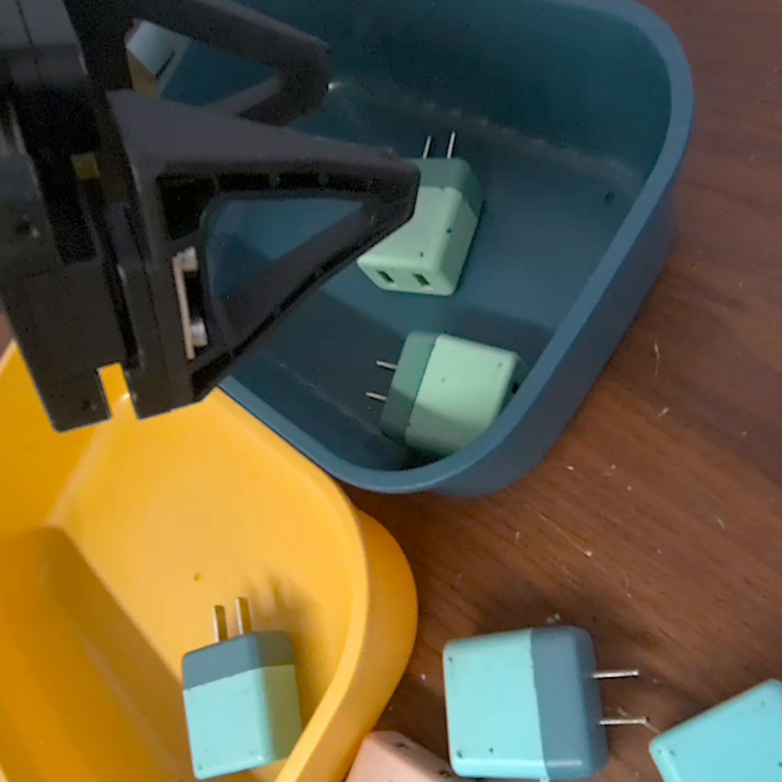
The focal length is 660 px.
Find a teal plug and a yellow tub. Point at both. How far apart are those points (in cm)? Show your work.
Teal plug: pixel (241, 675), depth ≈ 24.8 cm
Yellow tub: pixel (84, 541), depth ≈ 35.6 cm
Offset in the image plane ≈ 11.1 cm
Depth offset = 35.6 − 24.8 = 10.8 cm
Distance = √(offset in the image plane² + depth offset²) = √(11.1² + 10.8²) = 15.5 cm
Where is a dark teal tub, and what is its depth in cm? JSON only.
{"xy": [534, 69], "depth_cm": 24.5}
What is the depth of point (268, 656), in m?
0.252
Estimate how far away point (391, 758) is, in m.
0.219
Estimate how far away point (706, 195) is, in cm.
25.1
